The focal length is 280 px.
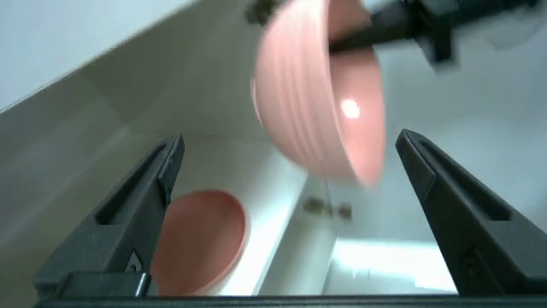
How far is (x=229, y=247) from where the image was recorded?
333 millimetres

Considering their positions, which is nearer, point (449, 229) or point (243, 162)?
point (449, 229)

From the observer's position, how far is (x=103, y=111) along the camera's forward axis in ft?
1.76

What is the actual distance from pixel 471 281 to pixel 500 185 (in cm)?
45.1

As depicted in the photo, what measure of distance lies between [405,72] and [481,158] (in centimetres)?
18.5

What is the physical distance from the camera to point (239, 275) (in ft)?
1.00

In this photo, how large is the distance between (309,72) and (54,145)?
513 mm

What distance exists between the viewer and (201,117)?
18.67 inches

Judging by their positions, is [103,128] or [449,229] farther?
[103,128]

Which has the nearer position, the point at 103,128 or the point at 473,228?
the point at 473,228

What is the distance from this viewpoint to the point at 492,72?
1.043 ft

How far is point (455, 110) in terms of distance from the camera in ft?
1.17

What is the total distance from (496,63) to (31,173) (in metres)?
0.68

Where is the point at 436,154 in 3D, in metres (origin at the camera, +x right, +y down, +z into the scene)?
(0.064, -0.001, 0.107)

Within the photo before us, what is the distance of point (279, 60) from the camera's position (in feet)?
0.57

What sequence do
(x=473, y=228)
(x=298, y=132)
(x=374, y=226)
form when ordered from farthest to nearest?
(x=374, y=226) → (x=298, y=132) → (x=473, y=228)

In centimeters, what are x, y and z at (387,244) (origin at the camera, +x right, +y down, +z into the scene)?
(24.5, 18.1, 57.8)

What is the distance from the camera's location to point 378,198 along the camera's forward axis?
486mm

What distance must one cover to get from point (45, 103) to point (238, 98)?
33.2cm

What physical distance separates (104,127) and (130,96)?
0.10 m

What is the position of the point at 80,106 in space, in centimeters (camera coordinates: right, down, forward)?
(-34.7, -9.4, 50.7)

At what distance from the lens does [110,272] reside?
0.211ft

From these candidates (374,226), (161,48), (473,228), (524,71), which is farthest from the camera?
(374,226)
